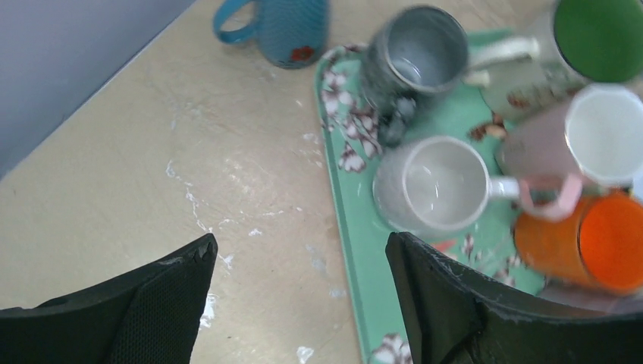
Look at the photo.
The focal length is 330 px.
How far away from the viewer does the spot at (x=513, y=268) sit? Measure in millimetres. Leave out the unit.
361
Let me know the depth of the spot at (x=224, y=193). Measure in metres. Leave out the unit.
0.336
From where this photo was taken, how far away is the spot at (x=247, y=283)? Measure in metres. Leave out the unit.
0.329
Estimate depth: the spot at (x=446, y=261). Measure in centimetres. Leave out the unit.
10.9
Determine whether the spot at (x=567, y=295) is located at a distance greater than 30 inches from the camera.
No.
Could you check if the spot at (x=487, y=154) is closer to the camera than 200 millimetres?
No.
